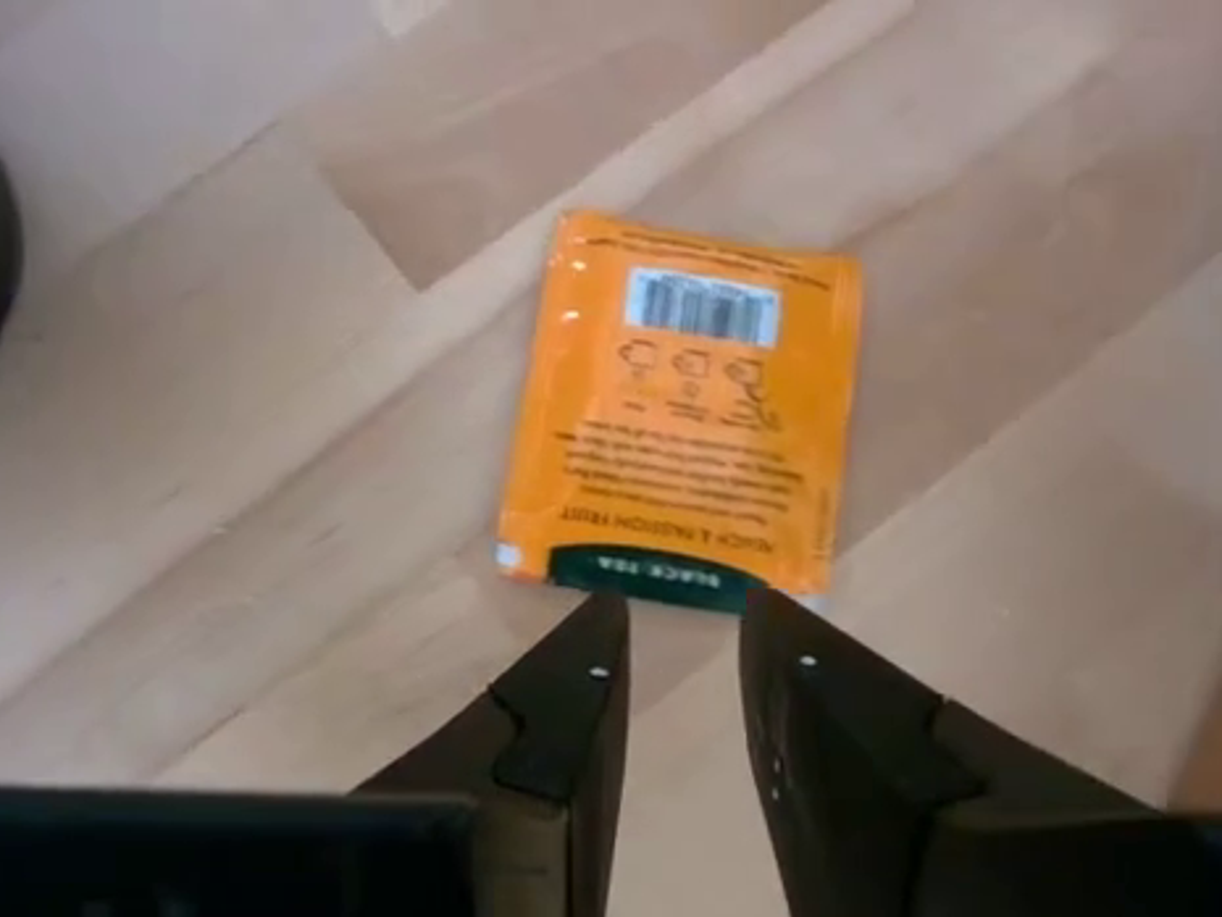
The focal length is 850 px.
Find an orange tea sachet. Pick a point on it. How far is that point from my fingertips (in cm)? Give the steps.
Where the fingertips would meet: at (665, 633), depth ~ 11.0 cm
Orange tea sachet: at (676, 405), depth ~ 16.8 cm
Ahead = object depth - fingertip depth = 16.8 - 11.0 = 5.8 cm
Right of the fingertips ~ 0.8 cm
Down from the fingertips ~ -3.5 cm
Total distance = sqrt(ahead**2 + right**2 + down**2) = sqrt(5.8**2 + 0.8**2 + (-3.5)**2) = 6.8 cm
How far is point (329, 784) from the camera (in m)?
0.164
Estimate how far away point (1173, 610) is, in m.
0.174
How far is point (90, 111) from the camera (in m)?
0.171
